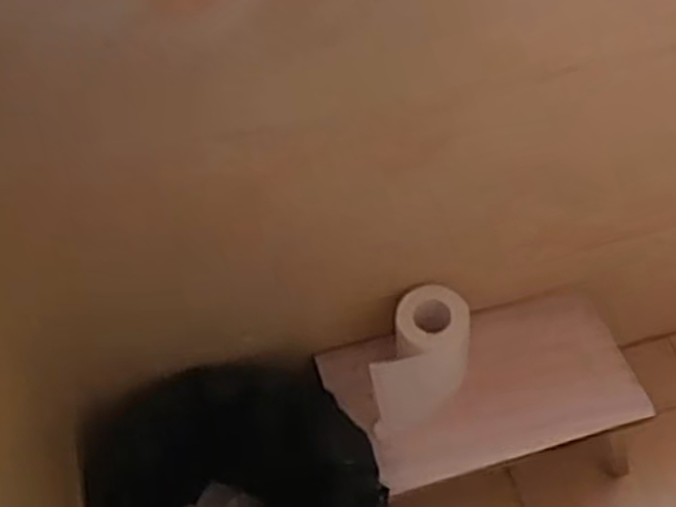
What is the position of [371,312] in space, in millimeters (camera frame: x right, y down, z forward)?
(39, 68, 1049)

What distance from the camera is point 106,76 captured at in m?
0.71

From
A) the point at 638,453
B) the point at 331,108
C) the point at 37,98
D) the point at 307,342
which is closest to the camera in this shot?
the point at 37,98

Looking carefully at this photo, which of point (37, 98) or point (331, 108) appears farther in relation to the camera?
point (331, 108)

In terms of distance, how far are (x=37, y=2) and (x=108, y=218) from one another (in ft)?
0.74

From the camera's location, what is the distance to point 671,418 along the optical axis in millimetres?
1247

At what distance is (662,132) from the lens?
92.6cm

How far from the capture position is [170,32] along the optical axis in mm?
690

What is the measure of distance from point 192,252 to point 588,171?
426 mm

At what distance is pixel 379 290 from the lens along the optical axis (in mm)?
1026

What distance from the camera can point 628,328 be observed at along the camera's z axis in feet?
4.26

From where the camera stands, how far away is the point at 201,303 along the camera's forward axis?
3.106ft

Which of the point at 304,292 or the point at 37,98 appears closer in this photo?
the point at 37,98

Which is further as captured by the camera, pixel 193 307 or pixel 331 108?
pixel 193 307

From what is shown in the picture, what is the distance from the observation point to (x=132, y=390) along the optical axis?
0.95m

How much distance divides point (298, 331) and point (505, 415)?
0.26 m

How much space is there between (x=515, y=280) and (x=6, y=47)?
64.8 cm

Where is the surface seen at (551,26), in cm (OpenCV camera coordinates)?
(18.4, -19.5, 75.5)

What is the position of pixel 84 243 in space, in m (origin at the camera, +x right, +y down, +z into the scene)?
(-0.229, -0.010, 0.820)

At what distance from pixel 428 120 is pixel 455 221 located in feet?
0.56

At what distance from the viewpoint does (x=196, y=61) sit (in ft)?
2.34

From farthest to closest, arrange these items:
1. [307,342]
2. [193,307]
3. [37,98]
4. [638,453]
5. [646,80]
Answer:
[638,453] > [307,342] > [193,307] > [646,80] > [37,98]

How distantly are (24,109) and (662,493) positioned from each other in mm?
951
